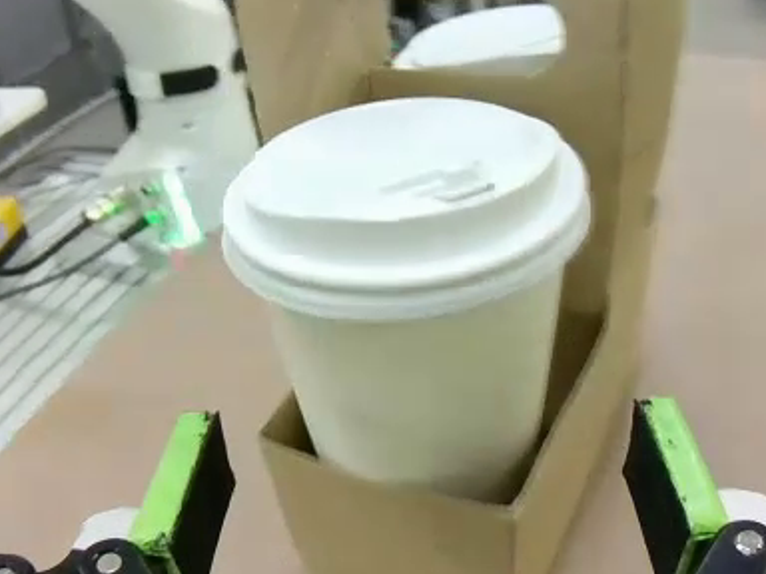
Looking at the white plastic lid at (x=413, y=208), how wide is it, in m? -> It's about 0.083 metres across.
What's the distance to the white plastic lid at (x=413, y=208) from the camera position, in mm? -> Depth: 145 millimetres.
